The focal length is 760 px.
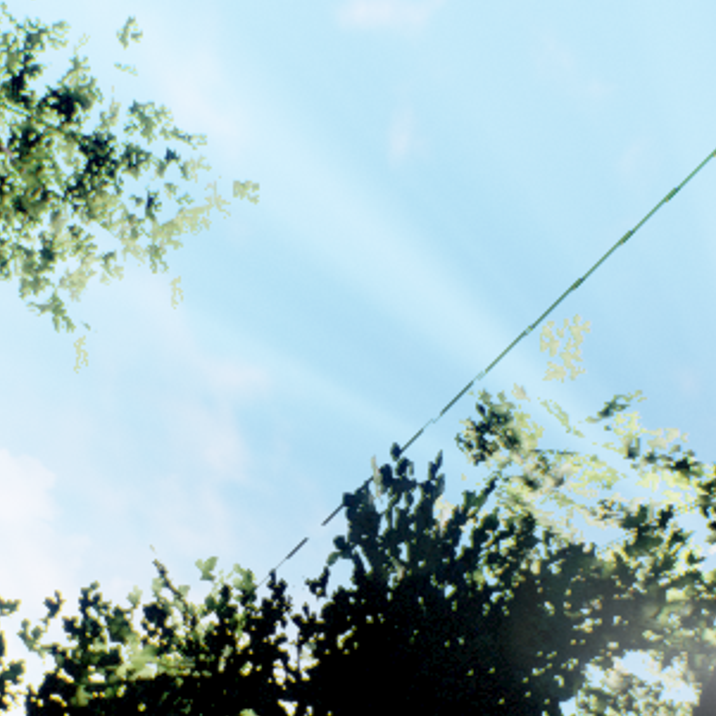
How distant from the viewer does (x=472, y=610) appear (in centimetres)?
437

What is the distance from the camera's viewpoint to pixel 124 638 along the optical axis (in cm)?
373

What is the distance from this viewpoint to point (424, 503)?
155 inches

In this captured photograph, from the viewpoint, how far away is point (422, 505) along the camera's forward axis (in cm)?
394

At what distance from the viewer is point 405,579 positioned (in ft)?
12.4

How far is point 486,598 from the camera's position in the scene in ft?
13.9

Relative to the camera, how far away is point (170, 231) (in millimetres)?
20231

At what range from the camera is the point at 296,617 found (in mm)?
4218
